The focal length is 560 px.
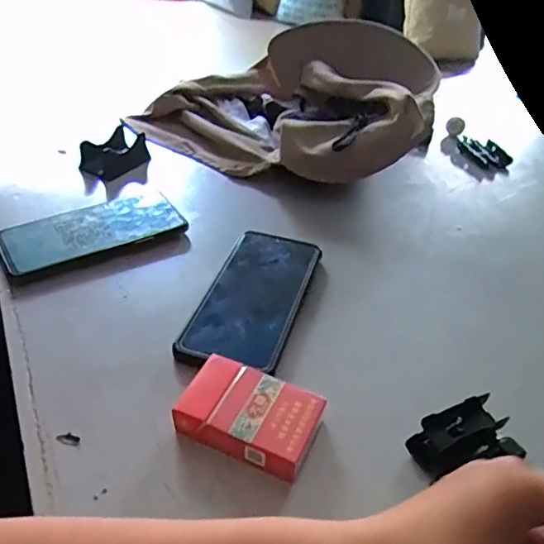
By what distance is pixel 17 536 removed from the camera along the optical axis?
0.213 meters

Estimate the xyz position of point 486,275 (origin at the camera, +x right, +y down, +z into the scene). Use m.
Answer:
(0.203, 0.004, 0.528)

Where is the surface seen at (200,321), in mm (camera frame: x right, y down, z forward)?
(-57, 39, 445)

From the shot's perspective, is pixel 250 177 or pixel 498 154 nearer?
pixel 250 177

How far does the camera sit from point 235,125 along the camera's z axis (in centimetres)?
70.9

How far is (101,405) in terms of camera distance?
389mm

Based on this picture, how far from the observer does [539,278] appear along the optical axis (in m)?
0.537

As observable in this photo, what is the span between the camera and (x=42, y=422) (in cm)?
37.2

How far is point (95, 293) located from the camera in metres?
0.474

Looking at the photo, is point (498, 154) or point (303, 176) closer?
point (303, 176)

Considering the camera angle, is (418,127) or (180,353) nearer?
(180,353)

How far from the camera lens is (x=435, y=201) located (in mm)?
625

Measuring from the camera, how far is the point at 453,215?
0.604 meters

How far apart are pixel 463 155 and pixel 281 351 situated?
1.428 feet

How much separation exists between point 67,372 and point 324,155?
13.37 inches

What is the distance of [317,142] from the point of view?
23.62 inches

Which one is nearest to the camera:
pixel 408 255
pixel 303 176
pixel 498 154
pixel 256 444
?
pixel 256 444

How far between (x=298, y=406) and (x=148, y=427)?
0.333 feet

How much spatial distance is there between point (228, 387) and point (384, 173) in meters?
0.372

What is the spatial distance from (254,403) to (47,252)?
0.800 feet

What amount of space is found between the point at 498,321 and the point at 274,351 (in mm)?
212

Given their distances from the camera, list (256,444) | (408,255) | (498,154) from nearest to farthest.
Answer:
(256,444) < (408,255) < (498,154)

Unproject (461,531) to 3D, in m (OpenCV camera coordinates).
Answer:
(0.074, 0.100, 0.216)
